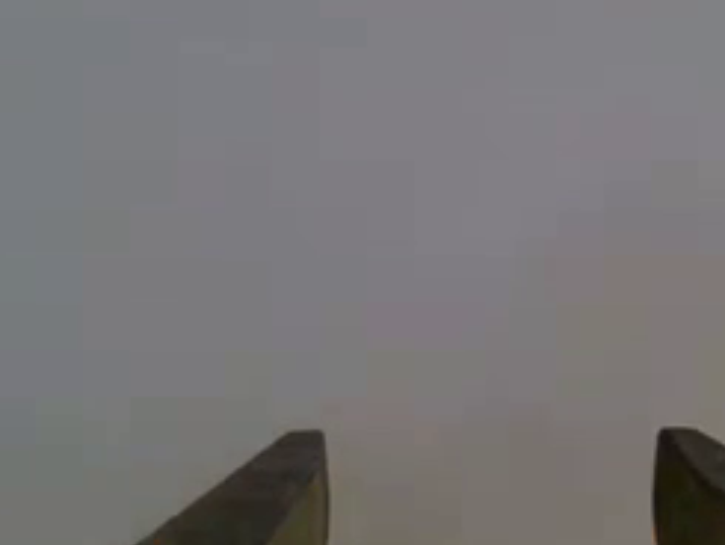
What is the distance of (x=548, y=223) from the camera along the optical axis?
0.229 m

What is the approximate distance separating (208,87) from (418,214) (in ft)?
0.177

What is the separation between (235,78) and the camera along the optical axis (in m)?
0.211

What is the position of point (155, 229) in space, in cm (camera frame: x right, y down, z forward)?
(-4.4, -0.9, 20.7)

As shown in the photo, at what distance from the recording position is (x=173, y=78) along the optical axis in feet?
0.683

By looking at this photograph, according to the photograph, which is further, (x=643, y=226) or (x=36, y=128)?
(x=643, y=226)

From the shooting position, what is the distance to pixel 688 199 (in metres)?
0.237

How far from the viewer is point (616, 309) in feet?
0.764

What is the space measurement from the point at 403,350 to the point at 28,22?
0.105 m

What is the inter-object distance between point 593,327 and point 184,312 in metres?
0.097

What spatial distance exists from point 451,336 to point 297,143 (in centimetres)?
5.6

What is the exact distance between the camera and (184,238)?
0.209 meters

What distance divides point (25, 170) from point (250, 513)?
0.141m

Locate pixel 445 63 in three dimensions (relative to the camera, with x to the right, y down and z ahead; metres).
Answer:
(0.019, -0.048, 0.222)

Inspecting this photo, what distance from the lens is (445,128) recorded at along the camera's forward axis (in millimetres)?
222

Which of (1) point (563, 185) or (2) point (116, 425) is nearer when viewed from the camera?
(2) point (116, 425)

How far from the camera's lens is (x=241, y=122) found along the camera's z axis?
0.694 ft

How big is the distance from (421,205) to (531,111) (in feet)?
0.116

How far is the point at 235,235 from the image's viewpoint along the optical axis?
211 millimetres

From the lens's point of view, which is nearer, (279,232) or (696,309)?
(279,232)

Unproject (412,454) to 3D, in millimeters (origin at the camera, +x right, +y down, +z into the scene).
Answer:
(12, 42, 221)
